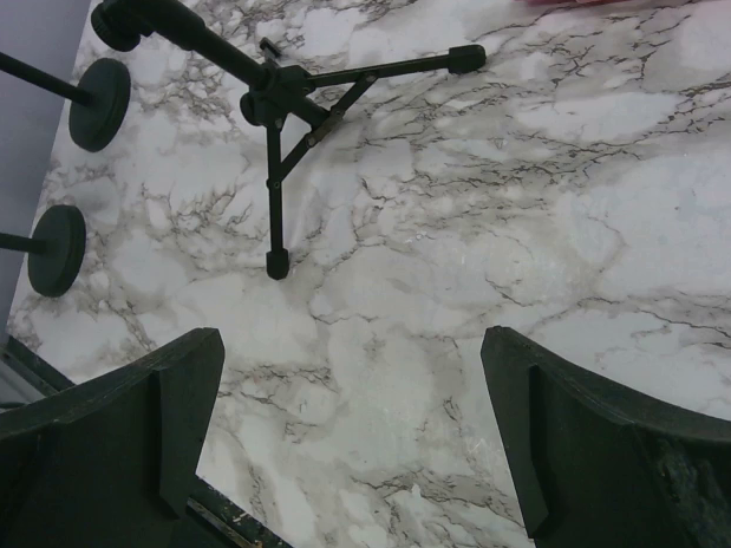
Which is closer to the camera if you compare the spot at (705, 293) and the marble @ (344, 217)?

spot at (705, 293)

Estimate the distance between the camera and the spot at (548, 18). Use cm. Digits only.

25.8

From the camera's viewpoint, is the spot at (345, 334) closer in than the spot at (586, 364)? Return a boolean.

False

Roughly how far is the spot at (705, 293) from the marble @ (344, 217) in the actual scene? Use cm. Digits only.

20.7

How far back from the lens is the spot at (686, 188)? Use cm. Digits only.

20.8

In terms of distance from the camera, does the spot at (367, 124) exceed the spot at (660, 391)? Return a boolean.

True

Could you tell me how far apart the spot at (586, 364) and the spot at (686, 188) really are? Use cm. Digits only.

9.3

